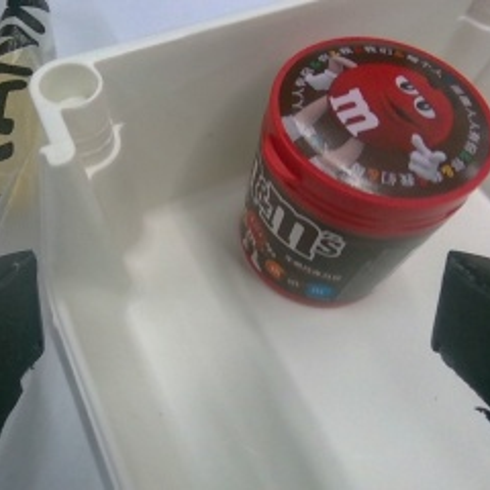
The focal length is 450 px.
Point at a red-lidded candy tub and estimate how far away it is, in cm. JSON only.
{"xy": [360, 162], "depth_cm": 11.4}
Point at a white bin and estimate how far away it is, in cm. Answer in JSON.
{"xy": [74, 101], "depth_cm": 11.8}
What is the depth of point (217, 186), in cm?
19.5
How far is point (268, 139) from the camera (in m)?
0.13
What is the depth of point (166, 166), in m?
0.17
